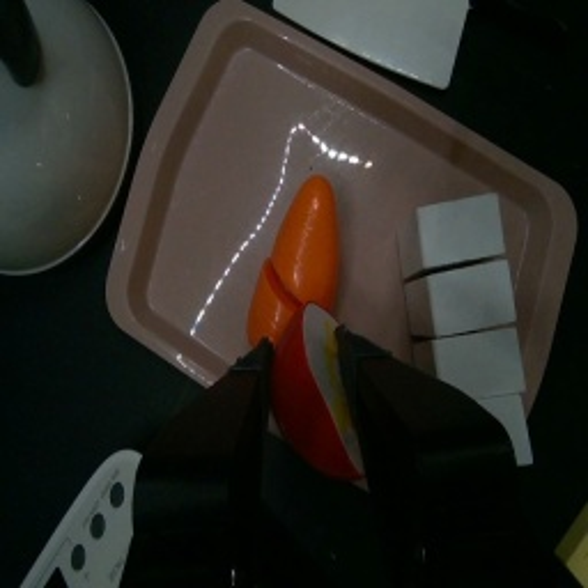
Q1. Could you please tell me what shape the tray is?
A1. The tray is roughly rectangular with rounded corners.

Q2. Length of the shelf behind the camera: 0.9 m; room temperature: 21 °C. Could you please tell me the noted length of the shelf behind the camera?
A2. 0.9 m

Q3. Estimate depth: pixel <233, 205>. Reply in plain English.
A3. The range from the camera to pixel <233, 205> is 0.220 m.

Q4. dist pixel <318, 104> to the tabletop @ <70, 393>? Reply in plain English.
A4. The distance from pixel <318, 104> to the tabletop @ <70, 393> is 0.202 m.

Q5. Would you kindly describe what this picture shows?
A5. A dark gripper holds a red wedge-shaped piece over a pinkish tray that holds an orange carrot-like object in two pieces and a row of white blocks, with other kitchen-like items around it on a dark surface.

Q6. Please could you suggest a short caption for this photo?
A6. Gripper holding a red wedge over a tray

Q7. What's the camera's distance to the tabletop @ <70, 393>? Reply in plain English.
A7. Along the camera's viewing axis, the tabletop @ <70, 393> is 0.219 m out.

